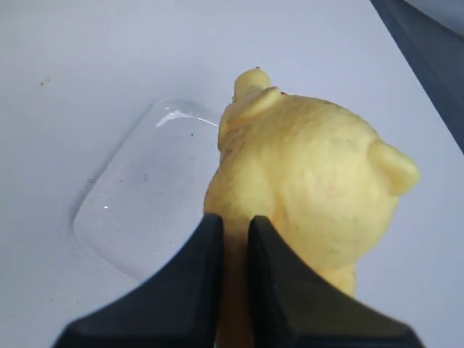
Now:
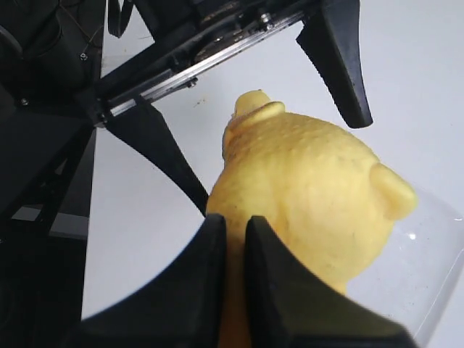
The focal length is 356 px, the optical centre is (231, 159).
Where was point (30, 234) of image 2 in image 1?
out of view
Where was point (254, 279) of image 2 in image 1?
on the gripper
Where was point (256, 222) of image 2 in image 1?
on the gripper
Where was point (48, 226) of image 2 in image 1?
out of view
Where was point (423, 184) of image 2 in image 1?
hidden
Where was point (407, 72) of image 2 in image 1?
[253, 34]
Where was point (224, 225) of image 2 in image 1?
on the gripper
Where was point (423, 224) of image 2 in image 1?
hidden
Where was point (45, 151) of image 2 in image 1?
out of view
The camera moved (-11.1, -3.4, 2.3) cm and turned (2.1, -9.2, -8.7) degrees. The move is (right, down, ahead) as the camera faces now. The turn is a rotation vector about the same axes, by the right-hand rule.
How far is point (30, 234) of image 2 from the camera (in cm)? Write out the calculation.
Match in image 1: out of view, so can't triangulate
Depth ≈ 46.9 cm
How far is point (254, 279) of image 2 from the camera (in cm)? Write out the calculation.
Match in image 1: it moves with the camera, so can't triangulate
Depth ≈ 7.6 cm
